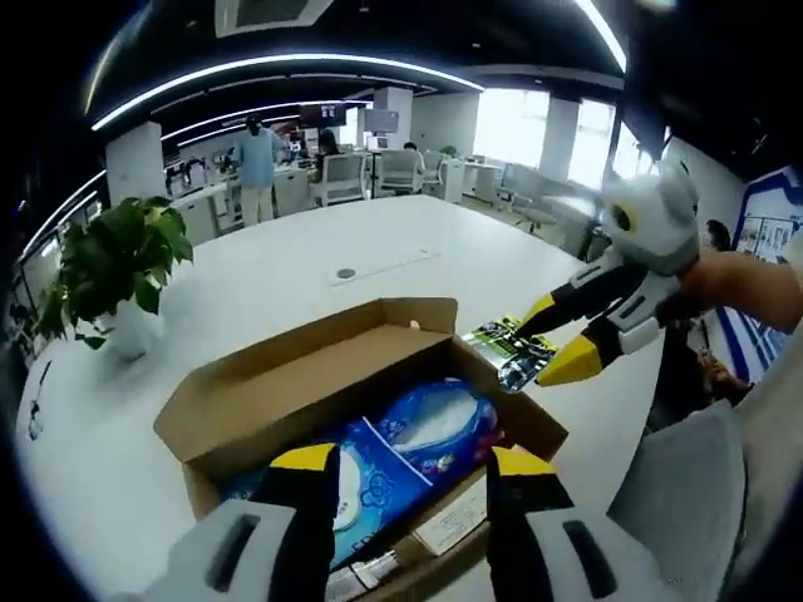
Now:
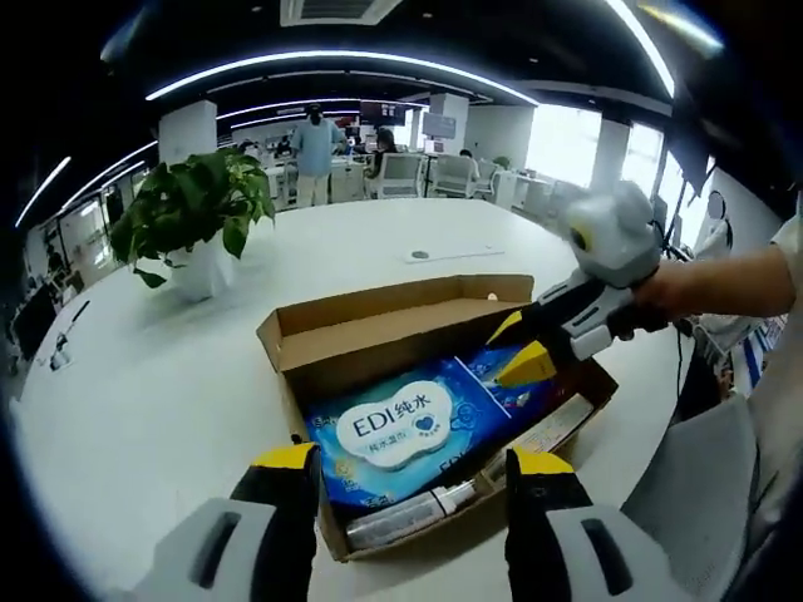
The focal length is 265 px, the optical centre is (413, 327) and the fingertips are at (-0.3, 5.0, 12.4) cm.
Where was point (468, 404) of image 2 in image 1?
[380, 473]
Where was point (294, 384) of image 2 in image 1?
[200, 469]
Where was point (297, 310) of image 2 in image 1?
[210, 369]
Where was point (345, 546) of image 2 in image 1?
out of view
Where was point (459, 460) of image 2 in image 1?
[372, 539]
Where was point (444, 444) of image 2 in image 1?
[355, 523]
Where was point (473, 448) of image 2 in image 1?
[385, 527]
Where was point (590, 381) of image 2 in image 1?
[533, 429]
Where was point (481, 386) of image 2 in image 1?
[391, 452]
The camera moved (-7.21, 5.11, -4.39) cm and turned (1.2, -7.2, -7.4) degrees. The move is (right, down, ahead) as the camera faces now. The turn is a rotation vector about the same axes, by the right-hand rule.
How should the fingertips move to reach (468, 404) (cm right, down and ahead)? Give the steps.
In image 1: (380, 473)
Lens distortion: too large to triangulate
Estimated depth ≈ 24.0 cm
Right of the camera ≈ 5.2 cm
Down from the camera ≈ 7.3 cm
Offset = (right, down, depth) − fingertips = (5.2, 7.3, 24.0) − (-0.3, 5.0, 12.4) = (5.5, 2.3, 11.6) cm
Between the fingers? no
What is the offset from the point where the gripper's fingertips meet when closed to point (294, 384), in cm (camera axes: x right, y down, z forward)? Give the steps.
In image 1: (200, 469)
Lens distortion: too large to triangulate
Estimated depth ≈ 20.7 cm
Right of the camera ≈ -10.2 cm
Down from the camera ≈ 4.9 cm
Offset = (right, down, depth) − fingertips = (-10.2, 4.9, 20.7) − (-0.3, 5.0, 12.4) = (-9.9, -0.1, 8.3) cm
Between the fingers? no
